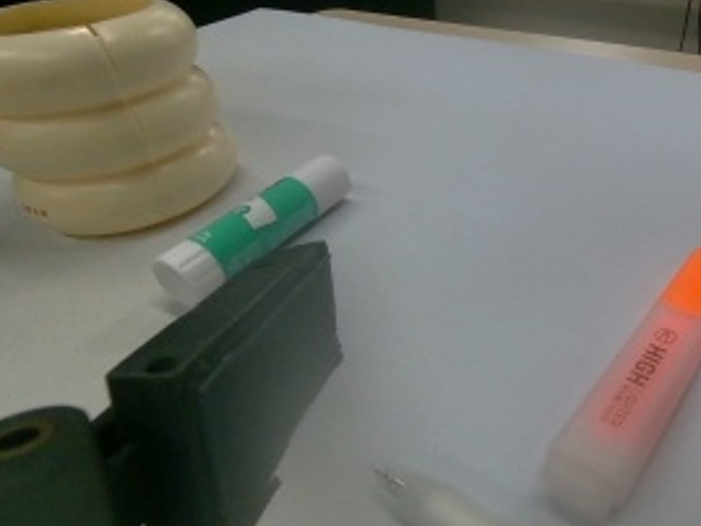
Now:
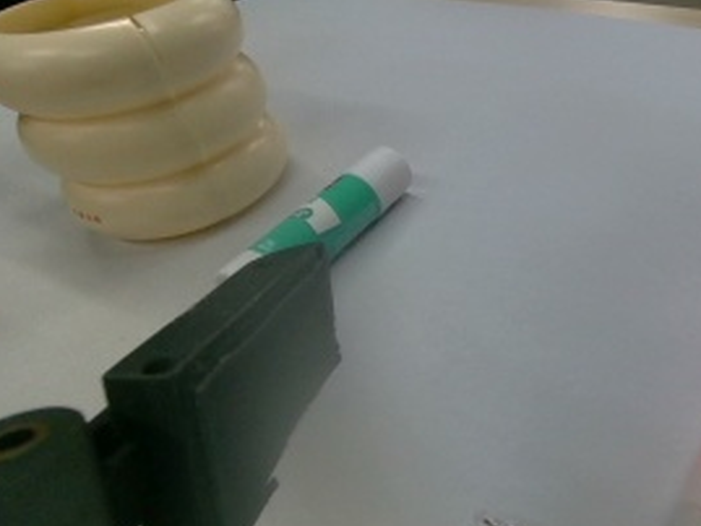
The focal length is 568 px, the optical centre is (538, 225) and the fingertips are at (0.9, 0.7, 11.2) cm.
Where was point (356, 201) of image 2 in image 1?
[294, 201]
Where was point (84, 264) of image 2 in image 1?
[28, 256]
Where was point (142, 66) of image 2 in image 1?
[95, 70]
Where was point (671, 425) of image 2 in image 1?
[556, 395]
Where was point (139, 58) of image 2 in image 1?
[93, 63]
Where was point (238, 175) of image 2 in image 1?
[185, 178]
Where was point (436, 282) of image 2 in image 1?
[362, 275]
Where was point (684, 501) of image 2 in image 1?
[551, 451]
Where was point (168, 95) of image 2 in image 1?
[119, 98]
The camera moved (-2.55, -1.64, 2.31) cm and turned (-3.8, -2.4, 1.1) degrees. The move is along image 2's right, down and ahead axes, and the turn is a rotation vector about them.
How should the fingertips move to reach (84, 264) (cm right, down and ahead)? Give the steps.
Same point in image 1: (28, 256)
Lens distortion: small
With the camera's turn undone = (28, 256) rotated by (3.8, 2.4, -1.1) degrees = (71, 227)
Disparity in y = 227 − 264 = -37 px
Pixels from centre = 227 − 225 = 2 px
Depth = (focal length × move down − pixels from centre × move ahead) / disparity = (568 × (-1.64) − 2 × 2.31) / (-37) = (-931.52 − 4.62) / (-37) = -936.14 / (-37) = 25.3 cm
Right of the camera ≈ -20.5 cm
Down from the camera ≈ 1.8 cm
Offset = (right, down, depth) − fingertips = (-20.5, 1.8, 25.3) − (0.9, 0.7, 11.2) = (-21.4, 1.1, 14.1) cm
Between the fingers? no
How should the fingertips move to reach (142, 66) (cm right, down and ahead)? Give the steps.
Same point in image 1: (95, 70)
Lens distortion: small
With the camera's turn undone = (95, 70) rotated by (3.8, 2.4, -1.1) degrees = (121, 43)
Disparity in y = 43 − 66 = -23 px
Pixels from centre = 43 − 225 = -182 px
Depth = (focal length × move down − pixels from centre × move ahead) / disparity = (568 × (-1.64) − (-182) × 2.31) / (-23) = (-931.52 − (-420.42)) / (-23) = -511.1 / (-23) = 22.2 cm
Right of the camera ≈ -15.7 cm
Down from the camera ≈ -6.3 cm
Offset = (right, down, depth) − fingertips = (-15.7, -6.3, 22.2) − (0.9, 0.7, 11.2) = (-16.6, -7.0, 11.0) cm
Between the fingers? no
